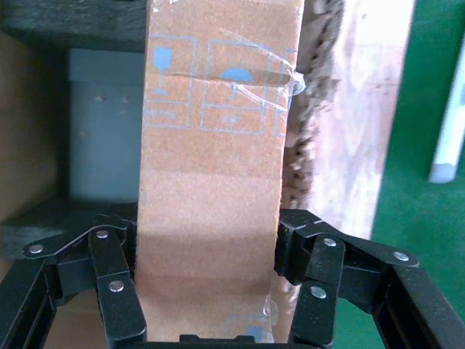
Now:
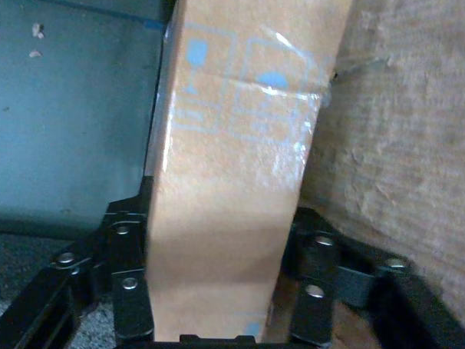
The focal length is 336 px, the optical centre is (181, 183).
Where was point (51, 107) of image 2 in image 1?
[133, 139]
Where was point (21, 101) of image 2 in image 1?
[117, 137]
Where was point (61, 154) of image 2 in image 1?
[139, 165]
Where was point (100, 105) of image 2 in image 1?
hidden
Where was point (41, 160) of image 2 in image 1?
[129, 169]
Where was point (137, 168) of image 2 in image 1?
hidden
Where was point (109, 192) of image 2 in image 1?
hidden
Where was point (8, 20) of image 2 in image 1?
[111, 96]
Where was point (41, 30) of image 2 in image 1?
[127, 98]
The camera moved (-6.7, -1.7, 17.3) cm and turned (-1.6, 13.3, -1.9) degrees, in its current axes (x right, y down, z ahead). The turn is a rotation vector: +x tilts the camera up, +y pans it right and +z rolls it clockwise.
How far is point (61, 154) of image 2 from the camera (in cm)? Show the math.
Match in image 1: (139, 165)
Lens distortion: small
Corrected for the turn = (139, 165) rotated by (1.6, -13.3, 1.9) degrees = (57, 151)
Disparity in x = 57 - 61 = -4 px, too small to triangulate
Depth: about 26.5 cm
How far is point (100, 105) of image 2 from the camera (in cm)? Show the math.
Match in image 1: hidden, so can't triangulate
Depth: about 26.0 cm
